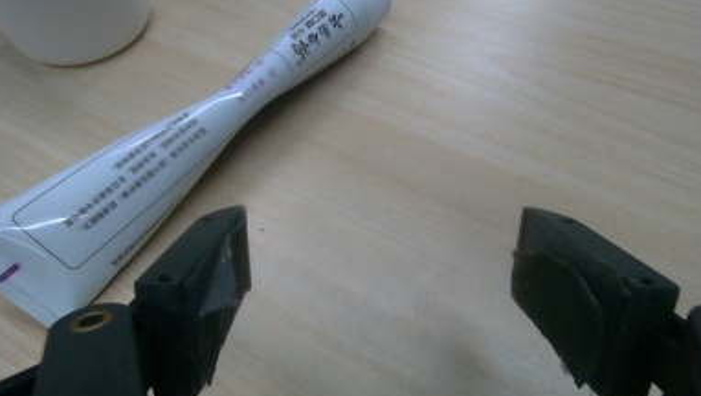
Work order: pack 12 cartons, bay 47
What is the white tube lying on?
Table
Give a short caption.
White printed tube beside an open black gripper
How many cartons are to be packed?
12 cartons
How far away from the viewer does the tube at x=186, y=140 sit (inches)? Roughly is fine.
5 inches.
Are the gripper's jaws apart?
Yes, the two black jaws are apart with a gap between them.
